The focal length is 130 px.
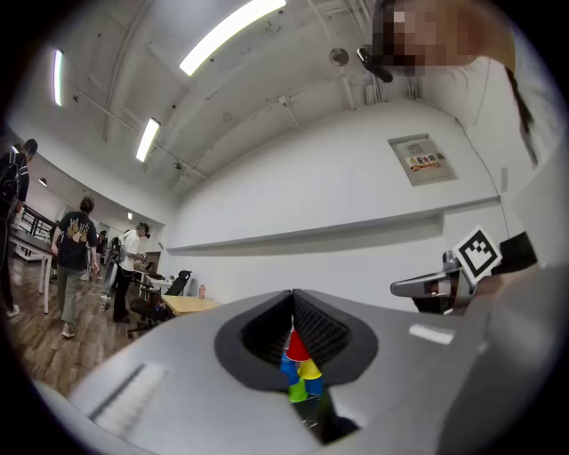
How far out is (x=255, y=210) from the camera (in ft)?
4.681

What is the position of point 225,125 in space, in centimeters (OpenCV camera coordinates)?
(-103.0, -168.7, 182.4)

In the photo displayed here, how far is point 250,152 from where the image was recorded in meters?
2.084

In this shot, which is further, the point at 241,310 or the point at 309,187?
the point at 309,187

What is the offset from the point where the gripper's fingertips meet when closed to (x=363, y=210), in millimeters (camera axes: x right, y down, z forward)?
(531, -164, 757)

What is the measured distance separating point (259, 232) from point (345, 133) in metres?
1.384

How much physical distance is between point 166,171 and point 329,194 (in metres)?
3.952

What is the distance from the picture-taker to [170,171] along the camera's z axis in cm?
266.0

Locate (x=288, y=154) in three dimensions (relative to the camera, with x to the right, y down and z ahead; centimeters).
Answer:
(2.2, -87.7, 152.0)

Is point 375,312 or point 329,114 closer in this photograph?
point 375,312

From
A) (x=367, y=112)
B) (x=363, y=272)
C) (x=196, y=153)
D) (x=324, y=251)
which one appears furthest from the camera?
(x=196, y=153)

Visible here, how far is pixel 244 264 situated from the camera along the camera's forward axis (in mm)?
1432

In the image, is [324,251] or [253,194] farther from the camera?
[253,194]

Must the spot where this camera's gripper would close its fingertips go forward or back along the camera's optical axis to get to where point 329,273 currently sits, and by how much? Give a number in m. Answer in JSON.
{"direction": "forward", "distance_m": 0.869}

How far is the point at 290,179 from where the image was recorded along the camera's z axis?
4.379ft

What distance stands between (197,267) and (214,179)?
1.707m

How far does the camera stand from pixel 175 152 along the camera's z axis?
85.58 inches

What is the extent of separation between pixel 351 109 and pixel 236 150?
6.247ft

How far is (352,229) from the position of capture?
1007 millimetres

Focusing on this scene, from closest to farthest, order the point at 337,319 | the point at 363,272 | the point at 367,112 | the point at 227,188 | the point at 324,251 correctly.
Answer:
the point at 337,319
the point at 363,272
the point at 324,251
the point at 367,112
the point at 227,188

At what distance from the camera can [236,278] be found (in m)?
1.419

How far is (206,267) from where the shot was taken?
179.5cm

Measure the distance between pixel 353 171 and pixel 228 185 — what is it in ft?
5.949

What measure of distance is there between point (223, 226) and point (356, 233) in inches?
59.89

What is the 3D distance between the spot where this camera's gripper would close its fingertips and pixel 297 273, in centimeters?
106.1

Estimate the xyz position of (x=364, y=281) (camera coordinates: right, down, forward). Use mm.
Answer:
(550, 396, 836)

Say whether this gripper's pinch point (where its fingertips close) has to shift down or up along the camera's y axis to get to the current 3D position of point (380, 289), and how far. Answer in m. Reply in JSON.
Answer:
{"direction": "down", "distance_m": 0.385}
